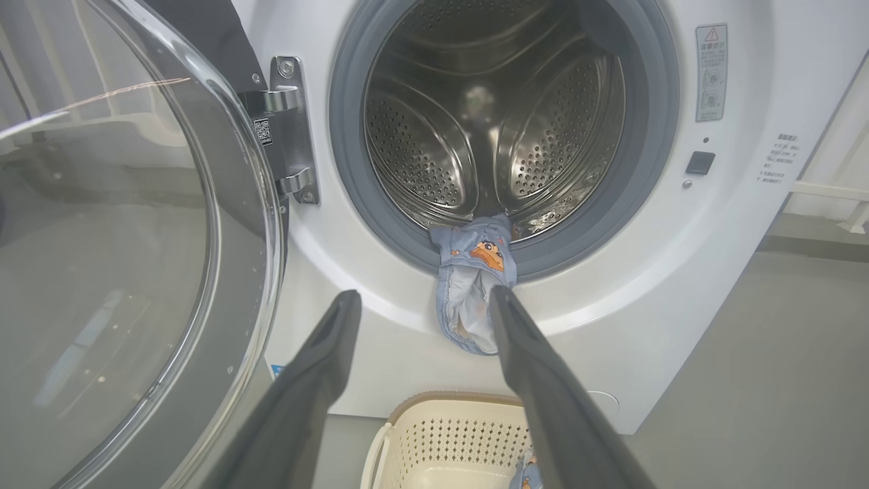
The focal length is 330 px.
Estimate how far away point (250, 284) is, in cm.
21.8
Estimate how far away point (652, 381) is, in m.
0.478
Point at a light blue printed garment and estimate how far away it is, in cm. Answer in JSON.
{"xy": [478, 265], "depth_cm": 37.8}
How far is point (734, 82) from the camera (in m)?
0.289
